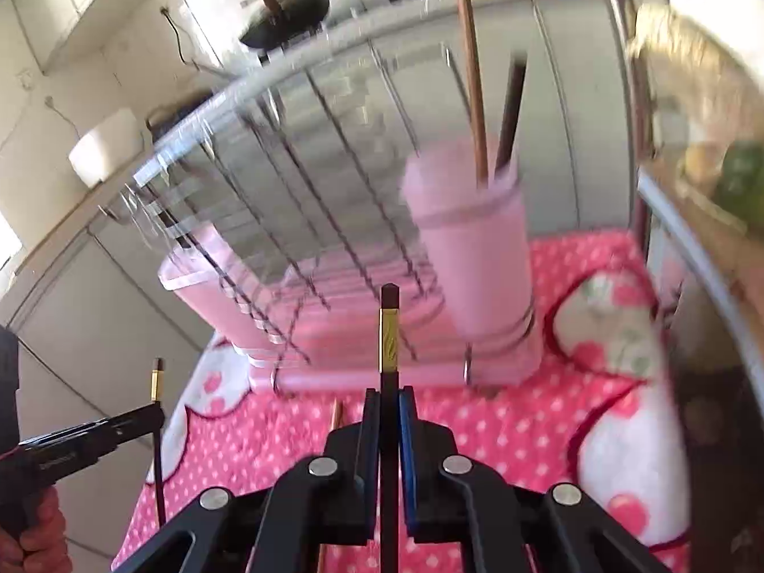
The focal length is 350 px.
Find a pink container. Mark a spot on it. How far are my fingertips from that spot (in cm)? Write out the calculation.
Where the fingertips would meet: at (393, 408), depth: about 12.9 cm
Pink container: at (473, 229), depth: about 15.8 cm
Forward = object depth - fingertip depth = 15.8 - 12.9 = 2.9 cm
Right of the fingertips: about 3.7 cm
Down from the fingertips: about -7.4 cm
Distance = sqrt(forward^2 + right^2 + down^2) = sqrt(2.9^2 + 3.7^2 + (-7.4)^2) = 8.8 cm
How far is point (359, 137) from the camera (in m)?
0.830
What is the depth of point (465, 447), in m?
0.234
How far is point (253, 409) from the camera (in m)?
0.334
